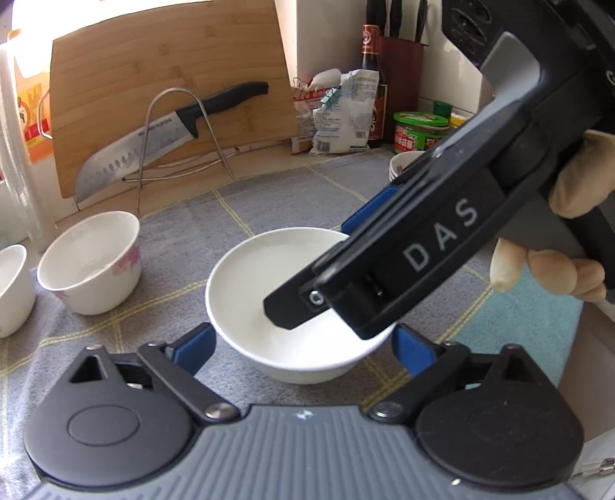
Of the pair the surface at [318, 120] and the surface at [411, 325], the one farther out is the surface at [318, 120].
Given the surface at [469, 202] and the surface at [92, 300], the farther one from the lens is the surface at [92, 300].
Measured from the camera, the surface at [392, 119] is fifty-one centimetres away.
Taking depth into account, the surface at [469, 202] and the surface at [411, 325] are seventeen centimetres apart.
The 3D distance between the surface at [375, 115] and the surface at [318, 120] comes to twelve centimetres.
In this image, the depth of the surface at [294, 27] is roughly forty centimetres.
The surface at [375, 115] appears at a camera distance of forty-seven centimetres.
